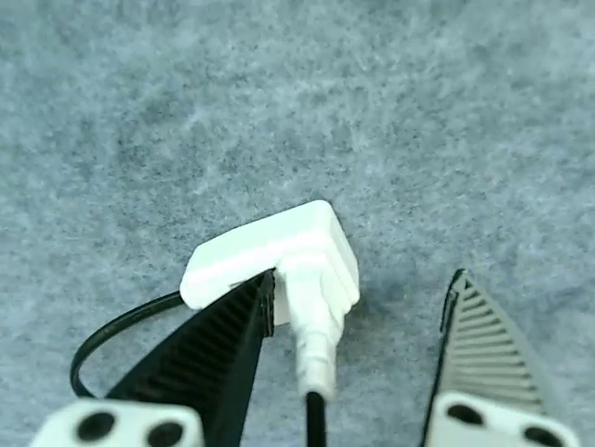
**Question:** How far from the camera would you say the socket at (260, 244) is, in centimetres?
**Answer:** Maybe 13.3 cm.

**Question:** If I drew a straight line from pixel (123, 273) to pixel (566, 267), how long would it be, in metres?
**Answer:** Around 0.155 m.

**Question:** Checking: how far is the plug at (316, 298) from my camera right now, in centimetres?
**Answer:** The depth is 11.6 cm.

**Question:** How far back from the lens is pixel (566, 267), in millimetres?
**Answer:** It's 142 mm away.

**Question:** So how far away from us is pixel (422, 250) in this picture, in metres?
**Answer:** 0.141 m, roughly.

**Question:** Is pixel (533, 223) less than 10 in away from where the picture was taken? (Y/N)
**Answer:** Y

